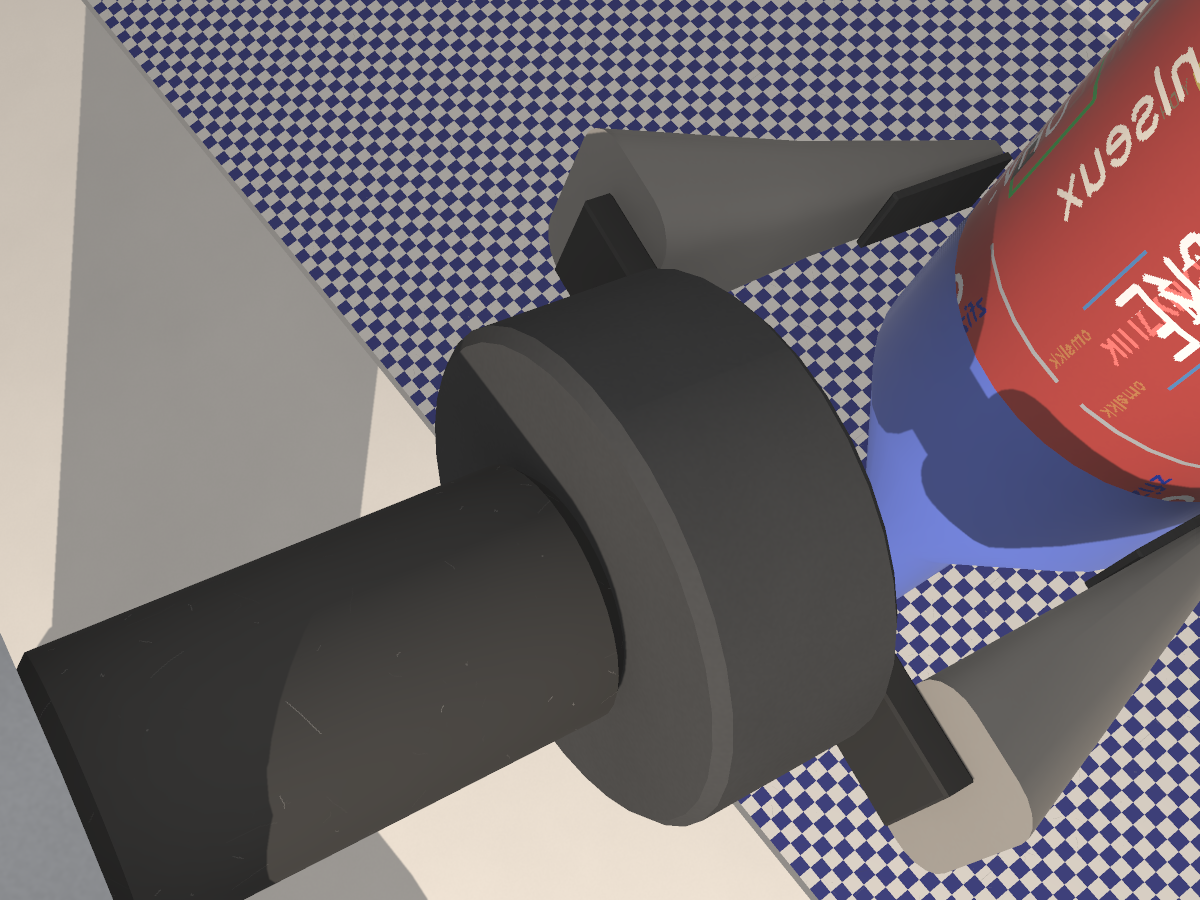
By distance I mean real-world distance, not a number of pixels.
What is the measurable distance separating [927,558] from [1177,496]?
8.4cm

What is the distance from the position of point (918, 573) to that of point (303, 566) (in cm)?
20.0

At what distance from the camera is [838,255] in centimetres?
136.7

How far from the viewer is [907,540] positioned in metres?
0.33

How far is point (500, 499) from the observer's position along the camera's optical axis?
0.676 ft

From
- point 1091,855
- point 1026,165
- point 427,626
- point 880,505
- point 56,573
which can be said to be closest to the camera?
point 427,626

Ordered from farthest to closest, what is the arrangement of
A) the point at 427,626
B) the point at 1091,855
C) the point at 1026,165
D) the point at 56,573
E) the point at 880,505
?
the point at 1091,855, the point at 56,573, the point at 880,505, the point at 1026,165, the point at 427,626

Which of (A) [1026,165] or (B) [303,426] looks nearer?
(A) [1026,165]

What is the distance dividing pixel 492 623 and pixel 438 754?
19mm

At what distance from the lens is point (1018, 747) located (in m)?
0.21

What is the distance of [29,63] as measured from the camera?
23.17 inches

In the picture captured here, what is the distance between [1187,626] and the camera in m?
1.22

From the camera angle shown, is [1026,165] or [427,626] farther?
[1026,165]

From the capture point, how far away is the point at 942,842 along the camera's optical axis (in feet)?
0.75

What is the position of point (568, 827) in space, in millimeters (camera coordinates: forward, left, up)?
(465, 10, -123)

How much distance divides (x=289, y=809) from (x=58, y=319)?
414 mm

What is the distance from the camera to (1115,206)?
227 millimetres

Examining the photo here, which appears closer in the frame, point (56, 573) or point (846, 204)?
point (846, 204)

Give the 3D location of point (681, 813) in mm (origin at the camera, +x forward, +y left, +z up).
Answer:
(213, -12, -54)

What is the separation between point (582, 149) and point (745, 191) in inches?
1.15

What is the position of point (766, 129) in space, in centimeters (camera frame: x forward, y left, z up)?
(141.9, -16.5, 31.7)

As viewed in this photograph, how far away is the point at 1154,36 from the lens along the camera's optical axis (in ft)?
0.72

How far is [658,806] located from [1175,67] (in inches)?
5.32
